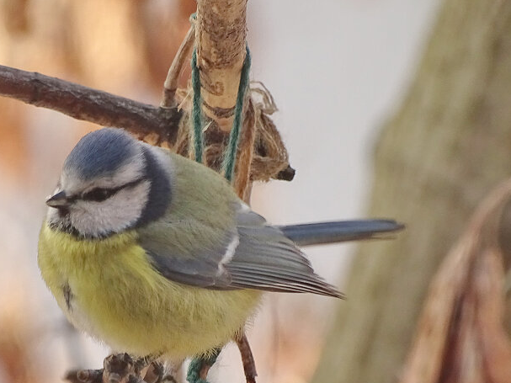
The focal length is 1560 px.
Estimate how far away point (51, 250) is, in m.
0.390
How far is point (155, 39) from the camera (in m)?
0.501
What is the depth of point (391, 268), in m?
0.531
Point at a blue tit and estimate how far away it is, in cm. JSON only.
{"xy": [167, 251], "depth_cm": 38.4}
